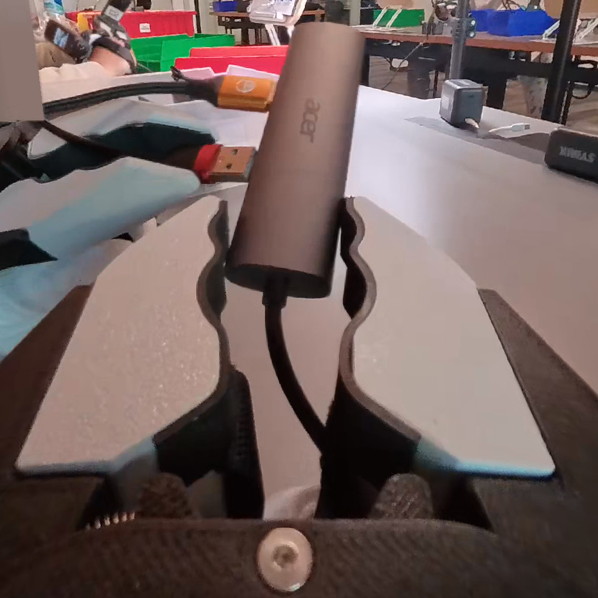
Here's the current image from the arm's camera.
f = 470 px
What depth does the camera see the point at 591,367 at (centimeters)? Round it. Around 28 cm.
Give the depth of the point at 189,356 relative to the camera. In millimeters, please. About 80 mm.
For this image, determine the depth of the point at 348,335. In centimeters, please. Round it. About 9 cm.
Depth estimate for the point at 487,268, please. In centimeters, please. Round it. Approximately 37 cm.
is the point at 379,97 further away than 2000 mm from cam nope
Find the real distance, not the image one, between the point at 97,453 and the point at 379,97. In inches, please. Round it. Roughly 39 in in a straight line.
